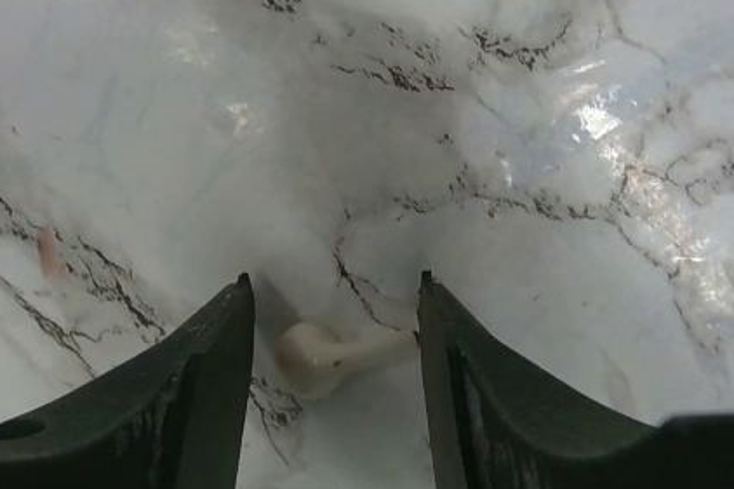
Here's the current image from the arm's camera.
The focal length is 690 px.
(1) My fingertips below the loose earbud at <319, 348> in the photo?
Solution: no
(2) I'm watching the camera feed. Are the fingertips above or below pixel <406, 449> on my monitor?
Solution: above
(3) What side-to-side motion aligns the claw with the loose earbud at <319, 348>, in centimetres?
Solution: 0.4 to the left
